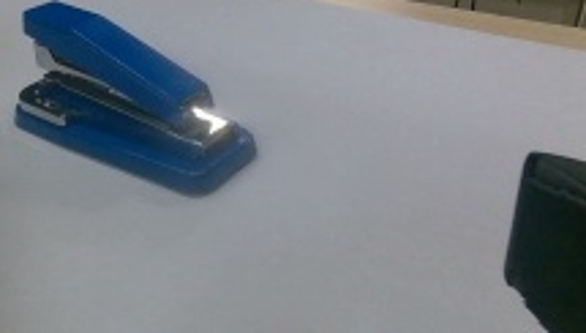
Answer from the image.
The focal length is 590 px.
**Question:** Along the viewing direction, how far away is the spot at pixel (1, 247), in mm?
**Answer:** It's 223 mm away.

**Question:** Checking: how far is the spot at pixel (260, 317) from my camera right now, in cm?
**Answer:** 20.3 cm or so.

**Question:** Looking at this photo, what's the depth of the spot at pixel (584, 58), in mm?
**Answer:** I'd say 387 mm.

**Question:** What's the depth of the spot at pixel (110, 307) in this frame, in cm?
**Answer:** It's roughly 20.2 cm from the lens.

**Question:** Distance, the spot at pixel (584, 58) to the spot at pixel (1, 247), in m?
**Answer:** About 0.345 m apart.

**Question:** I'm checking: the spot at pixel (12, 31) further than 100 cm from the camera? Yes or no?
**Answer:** No.

